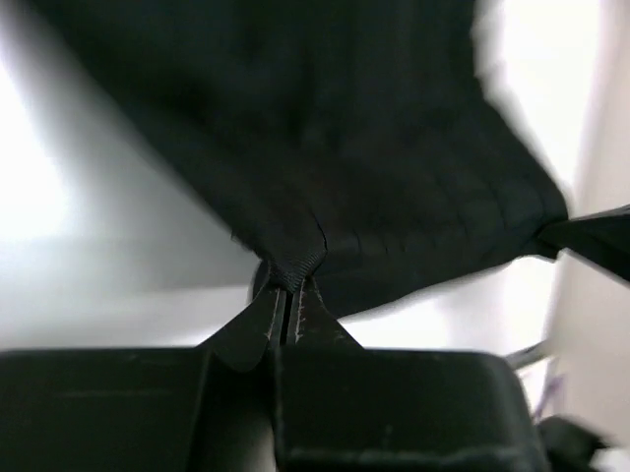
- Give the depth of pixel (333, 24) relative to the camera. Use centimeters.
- About 26.9 cm from the camera.
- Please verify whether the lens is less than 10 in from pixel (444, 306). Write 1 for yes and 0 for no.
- 0
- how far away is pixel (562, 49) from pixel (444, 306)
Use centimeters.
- About 45.6 cm.
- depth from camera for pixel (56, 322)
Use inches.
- Close to 7.7 in.
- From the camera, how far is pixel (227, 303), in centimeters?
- 26.1 cm from the camera.
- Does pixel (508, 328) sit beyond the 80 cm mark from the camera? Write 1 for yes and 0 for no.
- 0
